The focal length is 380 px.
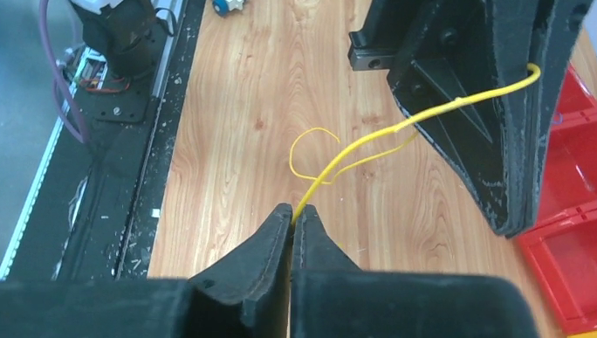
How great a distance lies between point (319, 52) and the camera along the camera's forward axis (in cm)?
62.1

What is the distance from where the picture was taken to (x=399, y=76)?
16.9 centimetres

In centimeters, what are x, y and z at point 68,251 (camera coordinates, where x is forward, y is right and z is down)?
(45.4, -27.7, 10.0)

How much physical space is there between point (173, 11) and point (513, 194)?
639 millimetres

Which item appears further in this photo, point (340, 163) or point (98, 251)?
point (340, 163)

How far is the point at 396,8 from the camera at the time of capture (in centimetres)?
15.4

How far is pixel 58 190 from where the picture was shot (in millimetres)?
484

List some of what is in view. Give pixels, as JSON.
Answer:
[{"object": "yellow cable", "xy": [392, 128]}]

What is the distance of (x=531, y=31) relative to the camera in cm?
12.5

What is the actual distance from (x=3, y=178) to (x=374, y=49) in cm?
52.9

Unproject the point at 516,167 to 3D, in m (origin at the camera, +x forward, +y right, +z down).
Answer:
(0.135, 0.080, -0.001)

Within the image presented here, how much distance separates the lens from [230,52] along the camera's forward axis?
610 millimetres

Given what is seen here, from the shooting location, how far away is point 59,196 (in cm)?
48.1

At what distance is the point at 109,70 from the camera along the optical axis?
1.820 feet

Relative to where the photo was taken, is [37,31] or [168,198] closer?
[168,198]

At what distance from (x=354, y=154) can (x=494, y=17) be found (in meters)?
0.426

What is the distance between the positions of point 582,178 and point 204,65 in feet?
1.964

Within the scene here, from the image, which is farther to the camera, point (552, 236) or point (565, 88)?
point (565, 88)
